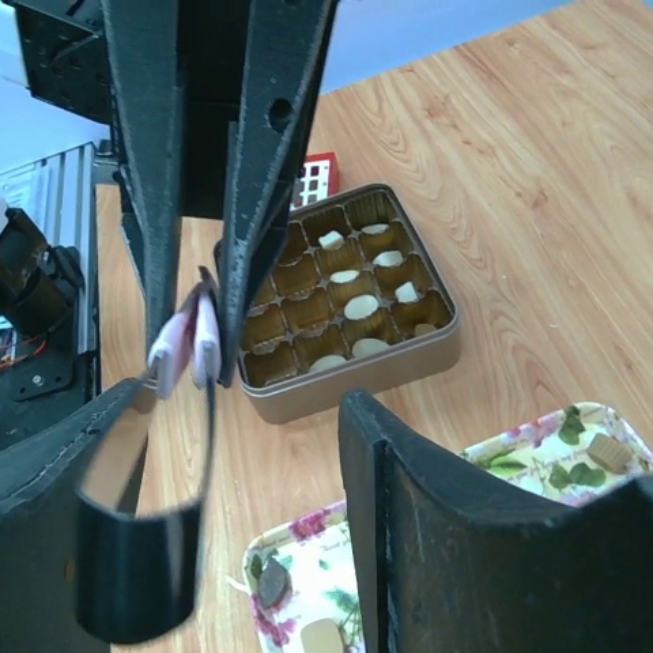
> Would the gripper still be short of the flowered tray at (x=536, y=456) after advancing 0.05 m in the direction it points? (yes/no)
Yes
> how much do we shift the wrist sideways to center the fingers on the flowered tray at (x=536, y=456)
20.5 cm to the right
